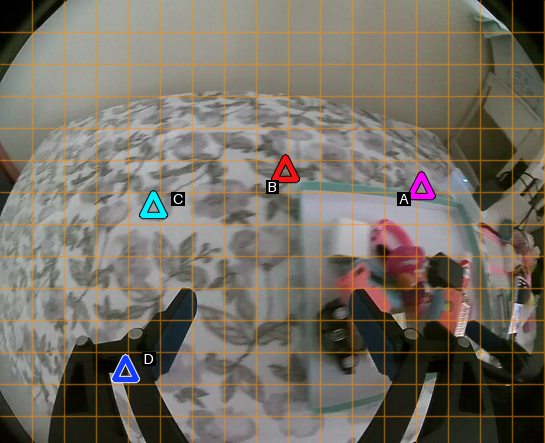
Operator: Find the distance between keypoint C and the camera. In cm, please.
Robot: 23.5 cm.
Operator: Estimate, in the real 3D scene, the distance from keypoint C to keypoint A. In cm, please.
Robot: 40.9 cm.
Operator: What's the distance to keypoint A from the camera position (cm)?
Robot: 28.1 cm.
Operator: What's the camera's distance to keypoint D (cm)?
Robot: 4.7 cm.
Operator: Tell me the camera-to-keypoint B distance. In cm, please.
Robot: 27.0 cm.
